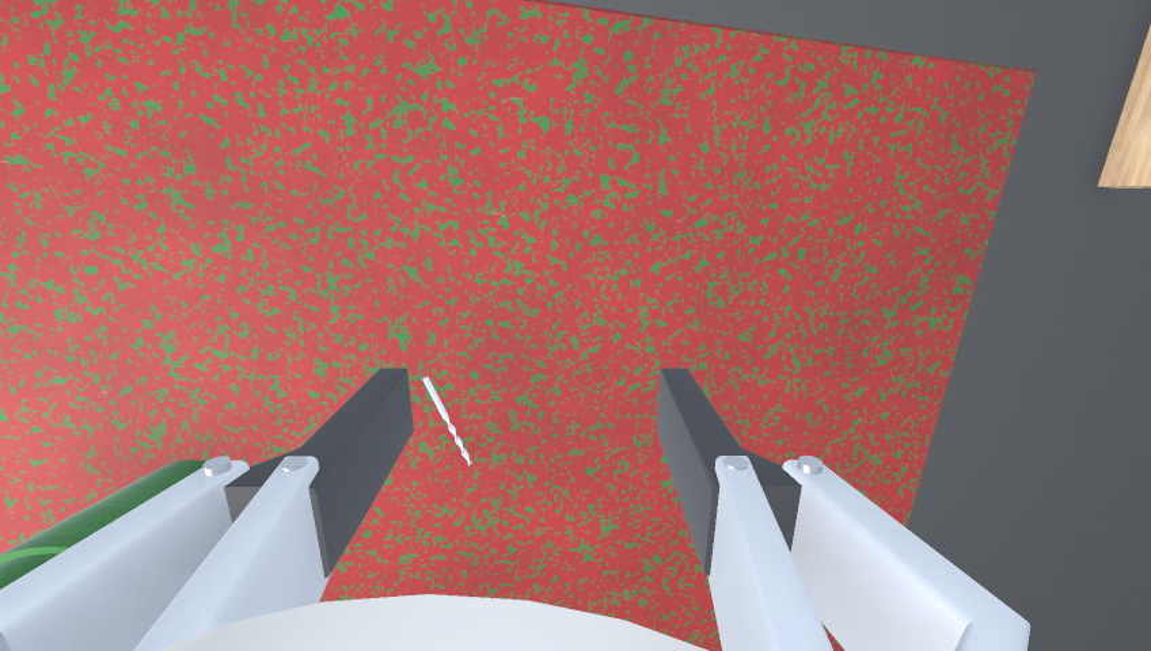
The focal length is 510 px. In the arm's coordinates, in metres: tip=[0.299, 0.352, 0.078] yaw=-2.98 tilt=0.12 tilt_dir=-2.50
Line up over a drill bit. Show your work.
Drill bit: at (445, 417)
Going straight down, the gripper lands at: (526, 312)
Offset right in the picture ~ -0.046 m
Offset up in the picture ~ -0.057 m
Picture right, in the arm's axes = (cos(yaw), sin(yaw)) = (cos(-2.98), sin(-2.98)) = (-0.987, -0.161)
Picture up, in the arm's axes = (-sin(yaw), cos(yaw)) = (0.161, -0.987)
Move = offset right * picture right + offset up * picture up = -0.046 * (-0.987, -0.161) + (-0.057) * (0.161, -0.987) = (0.036, 0.064) m
Target = tip + move = (0.299, 0.352) + (0.036, 0.064) = (0.335, 0.416) m
Length of the move = sqrt(0.036**2 + 0.064**2) = 0.073 m
Lined up before moving (within 0.02 m)? 0.073 >= 0.02, so no
